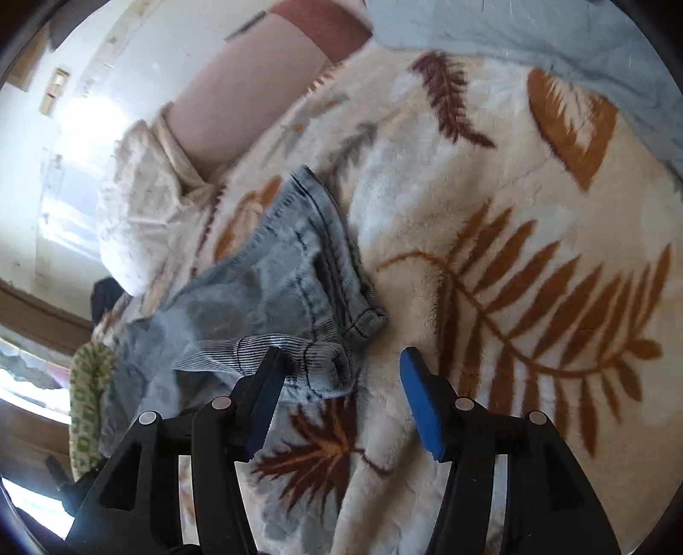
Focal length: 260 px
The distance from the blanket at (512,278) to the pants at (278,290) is 15cm.
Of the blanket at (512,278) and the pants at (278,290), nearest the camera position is the blanket.
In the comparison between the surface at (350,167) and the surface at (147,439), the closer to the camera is the surface at (147,439).
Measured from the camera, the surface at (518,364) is 9cm away.
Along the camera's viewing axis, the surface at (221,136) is 42cm out.
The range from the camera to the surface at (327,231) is 18cm.
